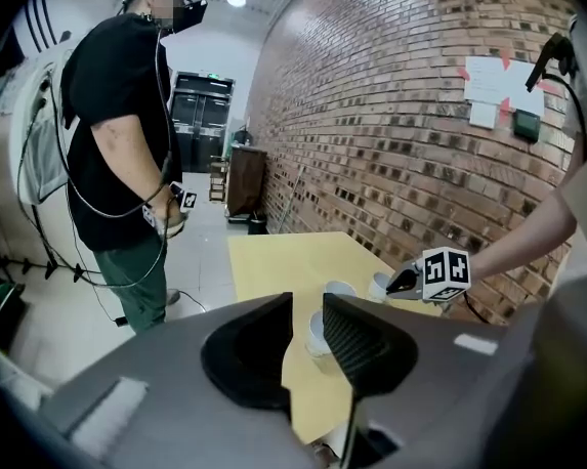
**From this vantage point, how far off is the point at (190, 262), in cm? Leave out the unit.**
137.2

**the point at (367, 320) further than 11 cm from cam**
no

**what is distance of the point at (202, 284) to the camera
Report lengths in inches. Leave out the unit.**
47.6

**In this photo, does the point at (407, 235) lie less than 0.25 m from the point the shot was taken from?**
no

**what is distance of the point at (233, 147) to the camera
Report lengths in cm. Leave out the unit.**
155.2

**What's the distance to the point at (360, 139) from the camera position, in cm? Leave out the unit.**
68.7

